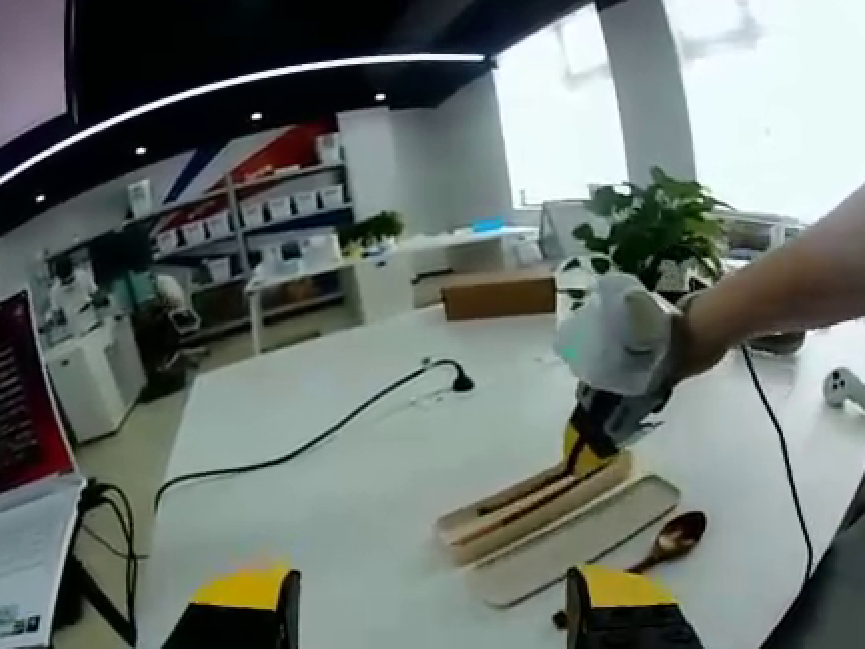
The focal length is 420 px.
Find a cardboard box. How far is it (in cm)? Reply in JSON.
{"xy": [487, 293], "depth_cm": 109.7}
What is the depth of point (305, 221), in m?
5.192
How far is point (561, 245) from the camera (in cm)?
235.2
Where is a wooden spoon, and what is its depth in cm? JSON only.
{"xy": [683, 531], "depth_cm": 34.4}
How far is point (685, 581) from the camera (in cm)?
30.1
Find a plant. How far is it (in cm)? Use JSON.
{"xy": [659, 223], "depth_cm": 92.7}
